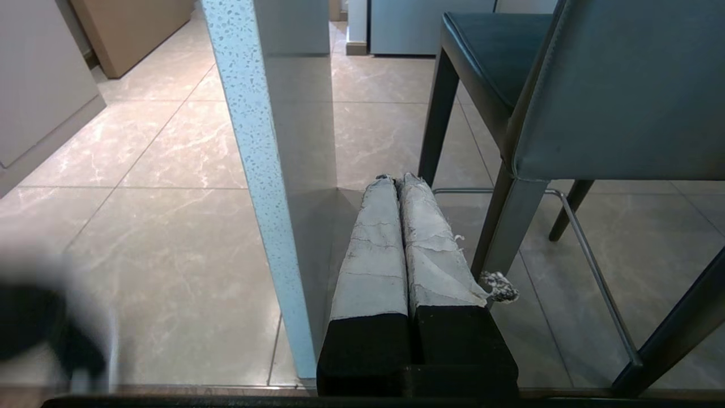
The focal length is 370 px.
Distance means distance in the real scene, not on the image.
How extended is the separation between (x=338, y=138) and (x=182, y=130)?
0.614m

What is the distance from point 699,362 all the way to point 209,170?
1.379 m

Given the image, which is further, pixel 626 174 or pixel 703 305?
pixel 703 305

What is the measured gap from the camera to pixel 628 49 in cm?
26.8

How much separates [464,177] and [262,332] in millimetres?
787

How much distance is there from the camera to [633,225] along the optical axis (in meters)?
1.061

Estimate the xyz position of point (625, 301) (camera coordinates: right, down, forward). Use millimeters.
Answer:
(623, 222, 870)

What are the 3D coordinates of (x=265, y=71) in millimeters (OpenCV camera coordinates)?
(-85, -119, 318)

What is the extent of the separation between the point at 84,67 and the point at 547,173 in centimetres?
174.8

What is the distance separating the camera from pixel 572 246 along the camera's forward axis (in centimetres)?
99.9

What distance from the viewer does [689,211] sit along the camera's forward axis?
3.622 ft

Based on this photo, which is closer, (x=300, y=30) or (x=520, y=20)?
(x=300, y=30)

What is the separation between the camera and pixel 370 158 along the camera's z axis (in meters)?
1.285

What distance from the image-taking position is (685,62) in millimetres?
274

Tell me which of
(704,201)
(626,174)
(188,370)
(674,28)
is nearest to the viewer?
(674,28)

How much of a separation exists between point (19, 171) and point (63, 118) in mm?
265

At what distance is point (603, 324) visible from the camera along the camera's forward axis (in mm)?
824

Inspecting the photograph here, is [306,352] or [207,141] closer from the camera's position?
[306,352]

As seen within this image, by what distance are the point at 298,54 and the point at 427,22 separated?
5.248 ft

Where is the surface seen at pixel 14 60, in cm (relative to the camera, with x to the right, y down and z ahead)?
(-110.8, -46.9, 115.6)

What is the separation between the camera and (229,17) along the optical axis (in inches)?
11.21

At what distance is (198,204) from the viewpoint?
1.101m

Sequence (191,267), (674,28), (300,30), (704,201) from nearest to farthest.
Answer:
(674,28) → (300,30) → (191,267) → (704,201)
